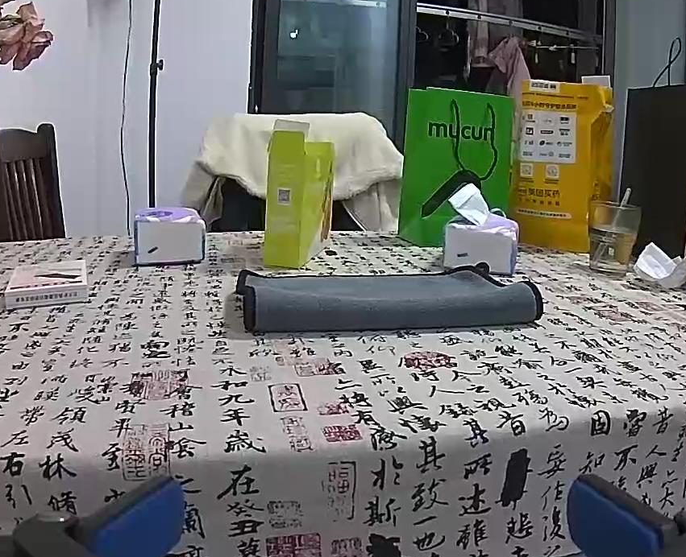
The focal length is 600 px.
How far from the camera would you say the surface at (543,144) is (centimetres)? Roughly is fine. About 102 cm from the camera.
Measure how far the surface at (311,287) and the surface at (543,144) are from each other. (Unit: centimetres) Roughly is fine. Roughly 59 cm.
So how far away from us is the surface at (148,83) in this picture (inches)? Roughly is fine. About 79 in.
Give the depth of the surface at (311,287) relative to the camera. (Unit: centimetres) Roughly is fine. Its depth is about 66 cm.
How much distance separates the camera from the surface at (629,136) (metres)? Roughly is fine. Roughly 1.08 m.
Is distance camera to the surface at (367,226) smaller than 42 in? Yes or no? no
